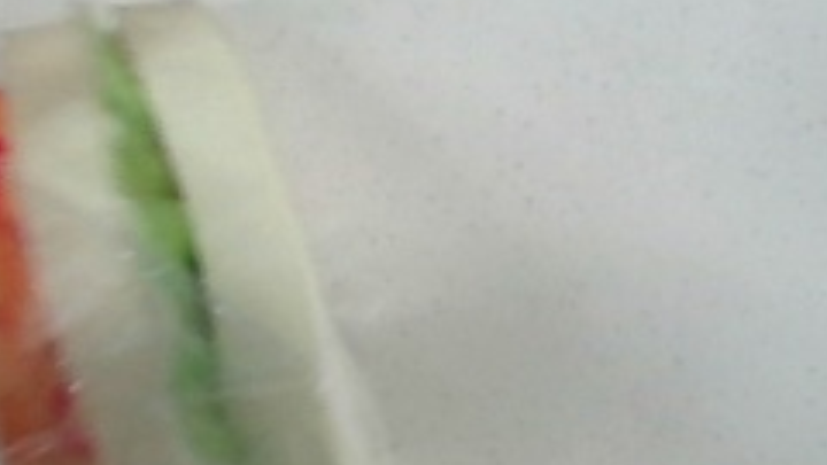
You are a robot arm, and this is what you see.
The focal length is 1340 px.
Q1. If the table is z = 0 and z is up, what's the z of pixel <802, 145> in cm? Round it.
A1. 0

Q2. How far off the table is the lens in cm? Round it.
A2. 19

